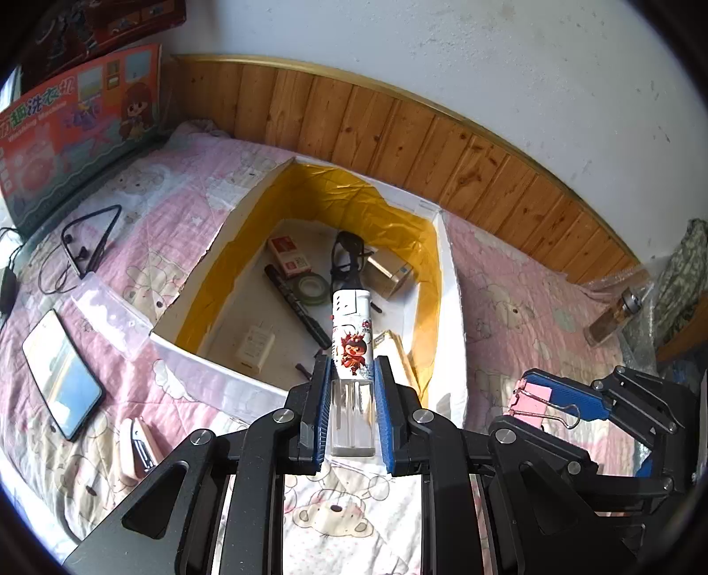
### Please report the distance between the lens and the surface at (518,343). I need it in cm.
39.1

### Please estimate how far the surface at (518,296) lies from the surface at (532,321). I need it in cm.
6.1

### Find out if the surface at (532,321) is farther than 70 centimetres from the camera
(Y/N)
N

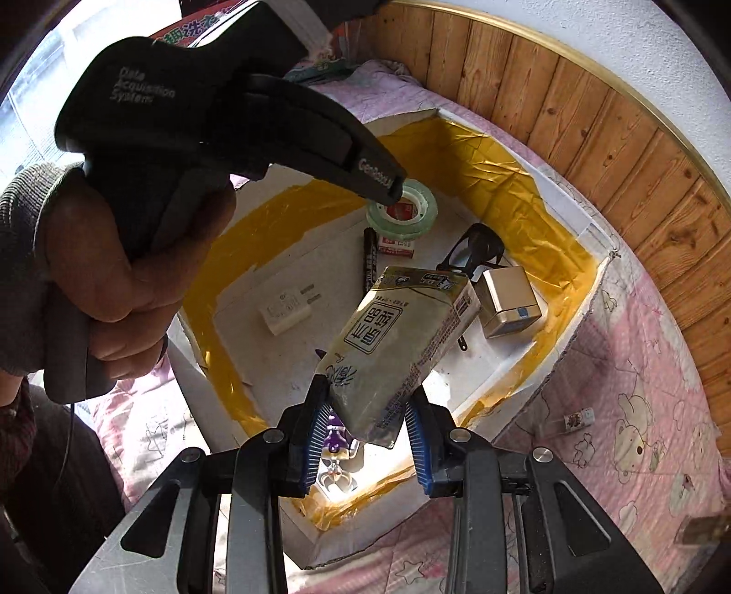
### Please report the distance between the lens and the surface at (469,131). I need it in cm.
21.2

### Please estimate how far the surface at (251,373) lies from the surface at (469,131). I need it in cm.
29.9

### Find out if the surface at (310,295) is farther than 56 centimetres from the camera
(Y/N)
N

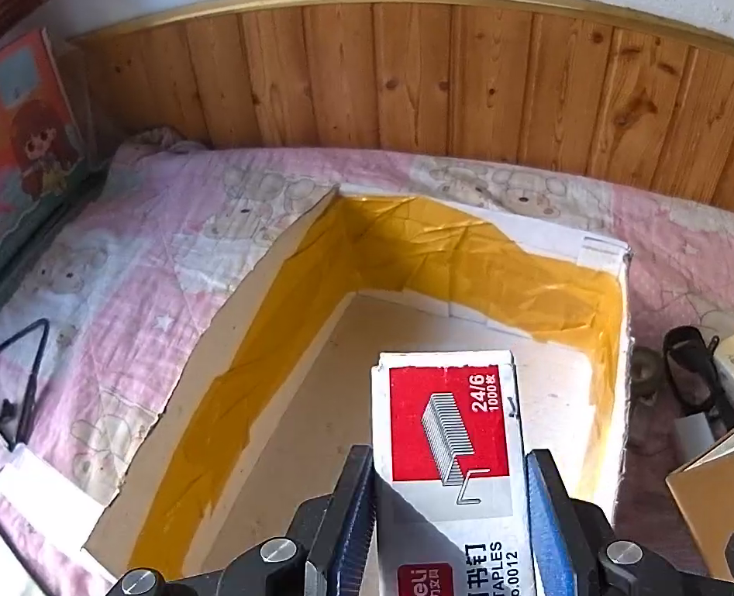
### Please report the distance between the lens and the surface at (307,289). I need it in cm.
36.8

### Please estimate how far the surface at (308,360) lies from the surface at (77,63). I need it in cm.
52.3

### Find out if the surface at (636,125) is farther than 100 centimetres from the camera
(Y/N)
N

